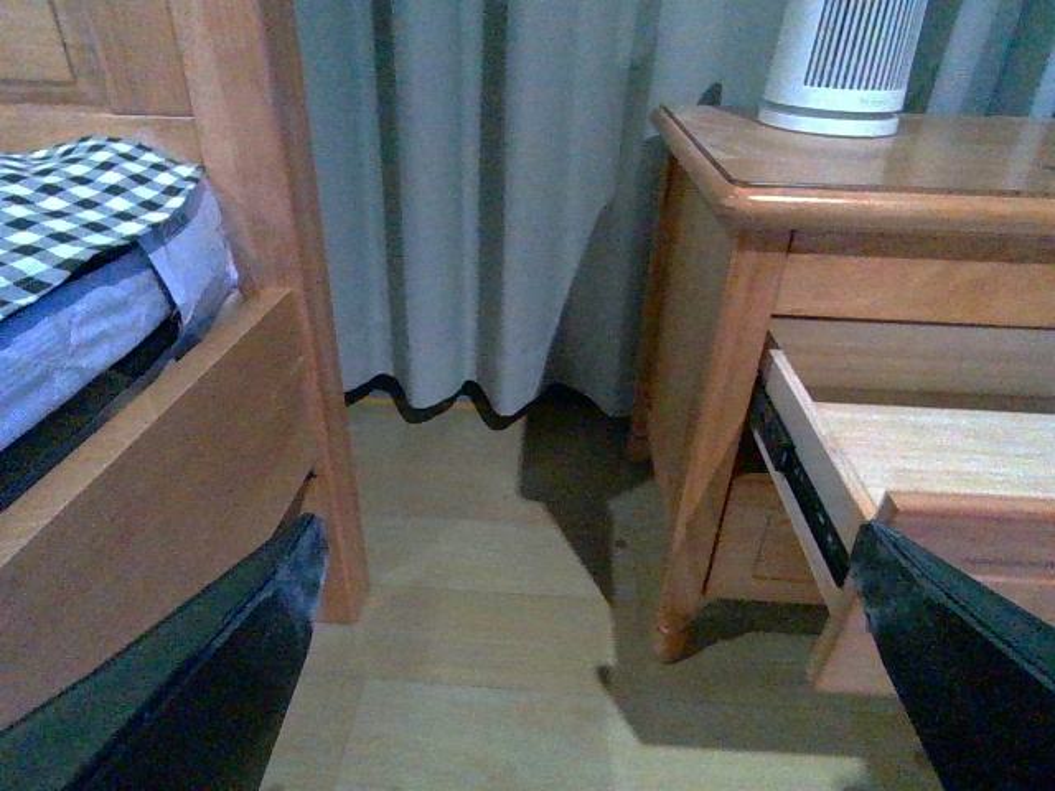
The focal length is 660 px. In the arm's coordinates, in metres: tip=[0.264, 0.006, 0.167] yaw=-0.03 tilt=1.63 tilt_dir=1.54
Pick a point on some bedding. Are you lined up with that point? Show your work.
Bedding: at (84, 200)
Where the gripper would land if lowered vertically: below the image
Offset right in the image ~ -0.256 m
Offset up in the image ~ 0.297 m
Image right, in the arm's axes = (cos(yaw), sin(yaw)) = (cos(-0.03), sin(-0.03)) = (1.000, -0.030)
Image up, in the arm's axes = (-sin(yaw), cos(yaw)) = (0.030, 1.000)
Move = offset right * image right + offset up * image up = -0.256 * (1.000, -0.030) + 0.297 * (0.030, 1.000) = (-0.247, 0.305) m
Target = tip + move = (0.264, 0.006) + (-0.247, 0.305) = (0.017, 0.311) m
Distance to move = sqrt((-0.247)**2 + 0.305**2) = 0.392 m
Lined up (within 0.02 m)? 0.392 >= 0.02, so no
